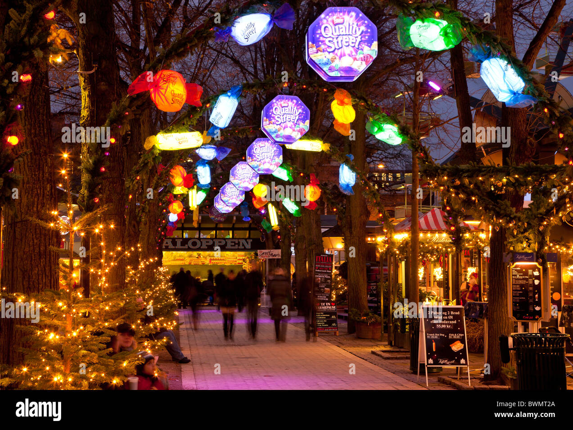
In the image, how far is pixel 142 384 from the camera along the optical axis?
7532mm

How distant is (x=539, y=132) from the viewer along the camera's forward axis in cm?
1919

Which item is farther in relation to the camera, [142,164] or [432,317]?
[142,164]

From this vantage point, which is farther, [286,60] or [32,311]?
[286,60]

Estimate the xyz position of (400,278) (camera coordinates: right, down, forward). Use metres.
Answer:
(4.37, 2.44, 24.01)

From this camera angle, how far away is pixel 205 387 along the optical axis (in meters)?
11.1

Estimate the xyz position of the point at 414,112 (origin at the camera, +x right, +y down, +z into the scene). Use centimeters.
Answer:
(308, -248, 1514)

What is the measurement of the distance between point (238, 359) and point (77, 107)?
1101 cm

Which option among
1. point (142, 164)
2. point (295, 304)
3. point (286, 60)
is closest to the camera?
point (142, 164)

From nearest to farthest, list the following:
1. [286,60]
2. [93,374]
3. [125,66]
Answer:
[93,374] → [125,66] → [286,60]

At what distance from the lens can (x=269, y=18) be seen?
9406 mm

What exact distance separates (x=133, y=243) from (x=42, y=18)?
33.2ft

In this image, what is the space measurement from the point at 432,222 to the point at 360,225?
310cm

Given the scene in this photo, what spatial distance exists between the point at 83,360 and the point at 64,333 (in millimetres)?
495

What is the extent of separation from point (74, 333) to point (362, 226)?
14928 millimetres

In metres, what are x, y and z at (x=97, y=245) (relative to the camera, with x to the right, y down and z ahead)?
(-3.19, 0.51, 10.60)

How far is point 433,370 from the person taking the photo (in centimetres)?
1326

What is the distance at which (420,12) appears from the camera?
344 inches

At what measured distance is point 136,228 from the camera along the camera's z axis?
53.3 ft

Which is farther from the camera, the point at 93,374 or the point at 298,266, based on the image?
the point at 298,266

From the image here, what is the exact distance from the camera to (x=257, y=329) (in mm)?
22045

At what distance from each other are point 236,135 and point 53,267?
14045 mm

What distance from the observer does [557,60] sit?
18.4 metres
